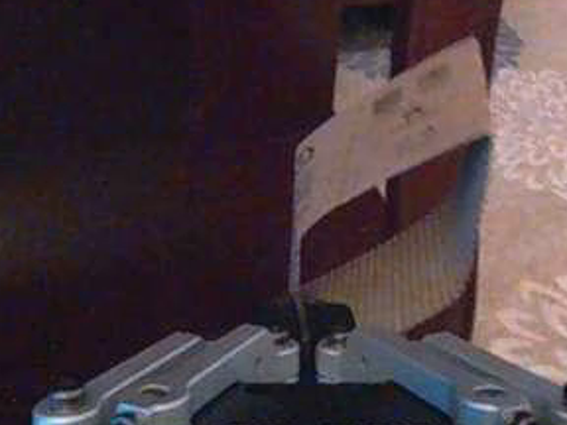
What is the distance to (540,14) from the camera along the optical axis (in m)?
1.40

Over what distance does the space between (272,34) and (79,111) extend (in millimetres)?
302

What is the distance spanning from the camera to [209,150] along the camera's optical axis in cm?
91.0

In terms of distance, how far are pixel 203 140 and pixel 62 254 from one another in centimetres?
24.3

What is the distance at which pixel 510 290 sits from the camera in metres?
0.87

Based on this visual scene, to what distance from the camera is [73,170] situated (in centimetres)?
67.1

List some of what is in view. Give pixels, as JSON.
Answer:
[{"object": "paper tag", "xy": [396, 136]}]

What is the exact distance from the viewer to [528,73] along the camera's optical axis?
122.7 centimetres

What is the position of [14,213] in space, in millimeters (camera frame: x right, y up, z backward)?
(-232, 0, -659)

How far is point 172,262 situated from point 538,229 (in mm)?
449

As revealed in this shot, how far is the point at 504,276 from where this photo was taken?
2.895 feet

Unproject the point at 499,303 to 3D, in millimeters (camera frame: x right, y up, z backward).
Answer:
(232, -97, -851)

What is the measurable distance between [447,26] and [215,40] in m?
0.39

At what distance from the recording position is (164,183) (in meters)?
0.84

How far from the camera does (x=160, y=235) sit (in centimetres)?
81.1
